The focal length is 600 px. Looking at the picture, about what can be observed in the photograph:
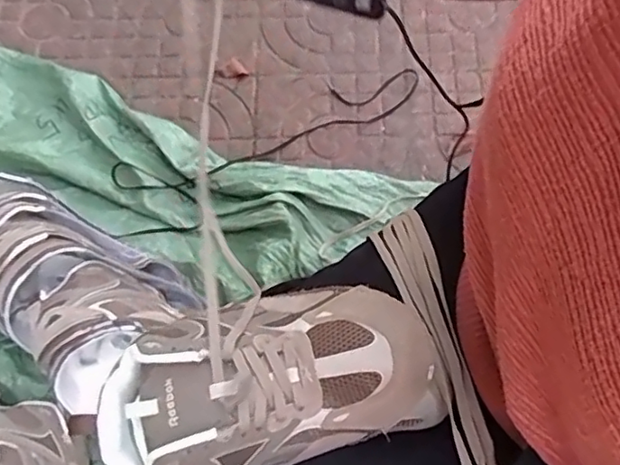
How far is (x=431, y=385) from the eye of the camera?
42.5cm

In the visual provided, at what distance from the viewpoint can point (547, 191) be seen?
0.254m

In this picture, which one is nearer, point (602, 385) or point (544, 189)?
point (602, 385)

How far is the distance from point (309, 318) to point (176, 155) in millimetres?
560

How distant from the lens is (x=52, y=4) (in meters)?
1.121

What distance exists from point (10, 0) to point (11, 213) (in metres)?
0.556

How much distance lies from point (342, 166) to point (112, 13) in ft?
1.645

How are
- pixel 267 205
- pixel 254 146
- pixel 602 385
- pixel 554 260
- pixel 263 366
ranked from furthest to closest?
1. pixel 254 146
2. pixel 267 205
3. pixel 263 366
4. pixel 554 260
5. pixel 602 385

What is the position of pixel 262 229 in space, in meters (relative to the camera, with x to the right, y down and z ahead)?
(-0.066, -0.002, 0.875)

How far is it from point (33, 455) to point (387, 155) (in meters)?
0.633

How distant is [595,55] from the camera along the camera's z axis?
22.2 cm

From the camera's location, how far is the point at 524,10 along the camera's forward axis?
275 millimetres

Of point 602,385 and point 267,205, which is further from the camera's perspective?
point 267,205

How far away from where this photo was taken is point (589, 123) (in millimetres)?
230

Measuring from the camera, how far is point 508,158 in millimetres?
276

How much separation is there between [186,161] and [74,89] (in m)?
0.219

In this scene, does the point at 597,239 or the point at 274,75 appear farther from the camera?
the point at 274,75

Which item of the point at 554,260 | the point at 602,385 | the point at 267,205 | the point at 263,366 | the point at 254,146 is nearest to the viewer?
the point at 602,385

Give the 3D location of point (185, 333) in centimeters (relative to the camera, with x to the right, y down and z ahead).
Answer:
(-9.3, 7.7, 45.6)

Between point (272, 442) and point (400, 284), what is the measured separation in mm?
150

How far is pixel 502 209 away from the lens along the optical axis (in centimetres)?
28.8

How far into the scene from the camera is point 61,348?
2.223 ft

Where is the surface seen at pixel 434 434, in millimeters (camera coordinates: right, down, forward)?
(98, 158, 447)
